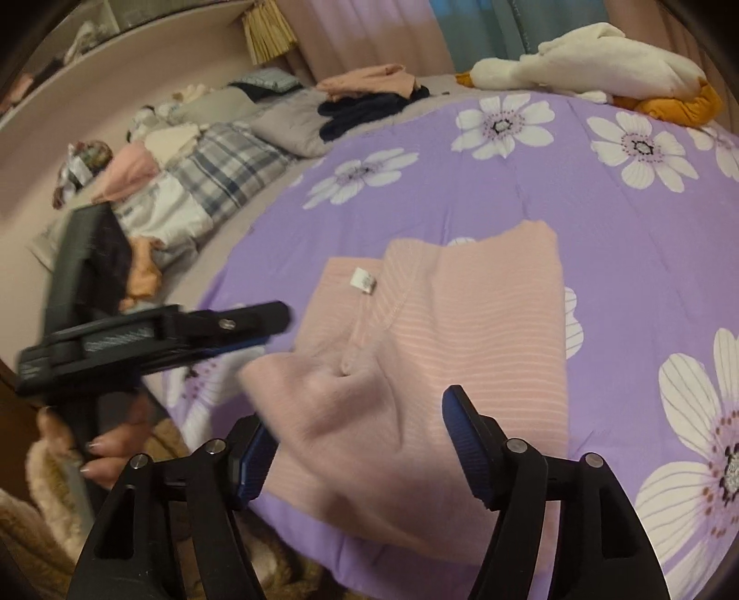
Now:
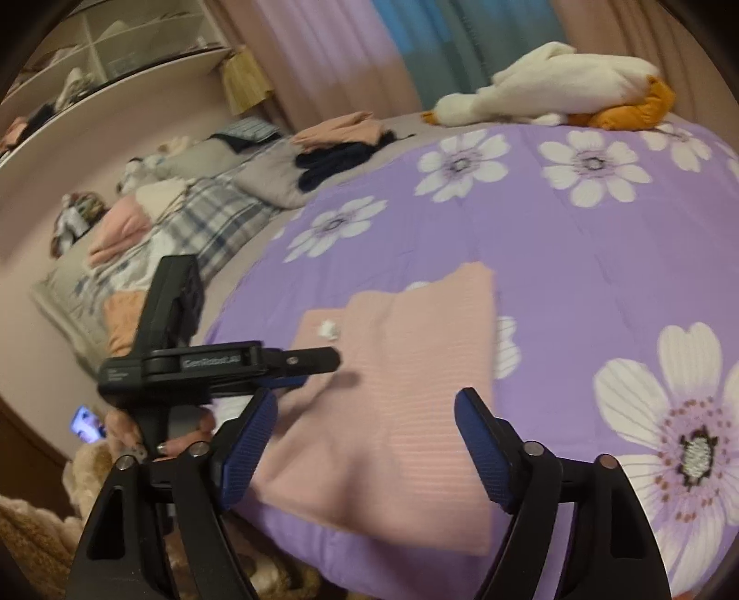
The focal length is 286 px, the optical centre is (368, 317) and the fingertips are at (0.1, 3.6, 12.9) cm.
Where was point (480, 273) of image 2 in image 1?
[544, 233]
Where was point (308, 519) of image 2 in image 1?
[324, 516]
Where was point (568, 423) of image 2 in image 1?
[634, 419]
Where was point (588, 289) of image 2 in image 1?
[646, 273]
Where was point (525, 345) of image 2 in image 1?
[587, 324]
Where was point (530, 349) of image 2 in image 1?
[592, 329]
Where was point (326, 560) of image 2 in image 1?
[342, 566]
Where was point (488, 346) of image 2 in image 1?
[559, 318]
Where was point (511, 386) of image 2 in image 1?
[577, 368]
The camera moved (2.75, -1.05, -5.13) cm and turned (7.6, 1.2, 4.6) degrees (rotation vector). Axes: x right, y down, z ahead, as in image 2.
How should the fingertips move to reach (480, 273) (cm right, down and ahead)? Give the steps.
Same point in image 1: (544, 233)
Lens distortion: too large to triangulate
Depth by eye ≈ 27.8 cm
Right of the camera ≈ 11.6 cm
Down from the camera ≈ -4.6 cm
From the fingertips = (right, down, depth) - fingertips = (11.6, -4.6, 27.8) - (0.1, 3.6, 12.9) = (11.5, -8.2, 14.9) cm
Between the fingers? no
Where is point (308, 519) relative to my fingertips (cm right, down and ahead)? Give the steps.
Same point in image 1: (324, 516)
Lens distortion: too large to triangulate
Depth by eye ≈ 18.3 cm
Right of the camera ≈ -4.9 cm
Down from the camera ≈ 16.1 cm
From the fingertips = (right, down, depth) - fingertips = (-4.9, 16.1, 18.3) - (0.1, 3.6, 12.9) = (-5.0, 12.5, 5.4) cm
Between the fingers? no
